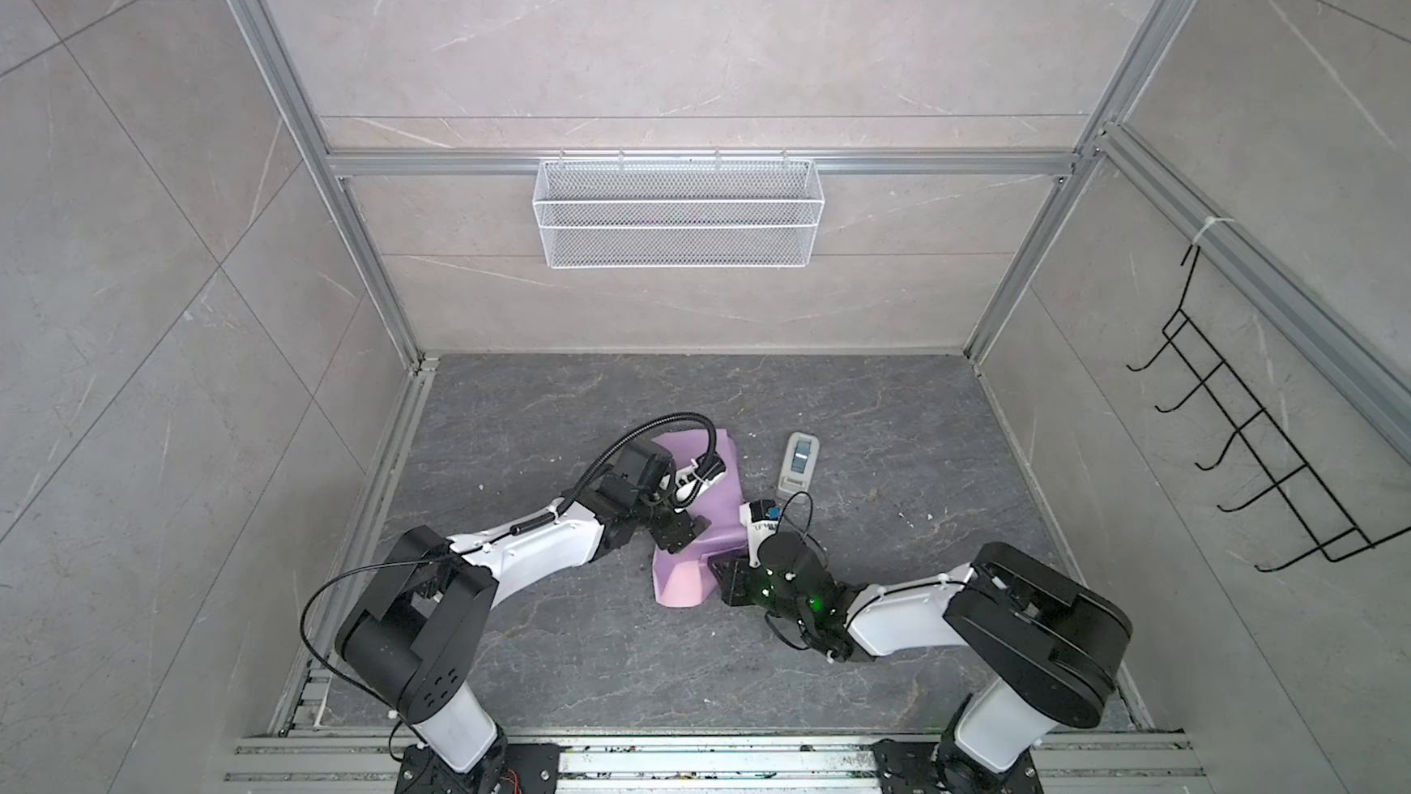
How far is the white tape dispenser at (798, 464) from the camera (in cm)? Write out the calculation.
Opposite edges: (792, 496), (805, 431)
Real size ~ 11.7 cm
Size in the image = sqrt((805 - 792)**2 + (496 - 431)**2) = 66 px
Focal length ~ 590 px
Distance = focal length * real size / size in the image = 590 * 11.7 / 66 = 104.6 cm
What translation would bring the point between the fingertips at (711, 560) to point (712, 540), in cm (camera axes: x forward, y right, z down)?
-2.6, -0.1, -3.7
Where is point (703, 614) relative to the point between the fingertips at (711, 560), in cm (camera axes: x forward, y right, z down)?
-1.9, -1.4, 7.6
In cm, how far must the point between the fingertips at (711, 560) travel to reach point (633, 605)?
13.6
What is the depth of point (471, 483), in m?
1.03
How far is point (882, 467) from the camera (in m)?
1.06
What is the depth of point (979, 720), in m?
0.60
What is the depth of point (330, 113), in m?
0.89
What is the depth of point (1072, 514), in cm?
100.0
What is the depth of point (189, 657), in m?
0.69
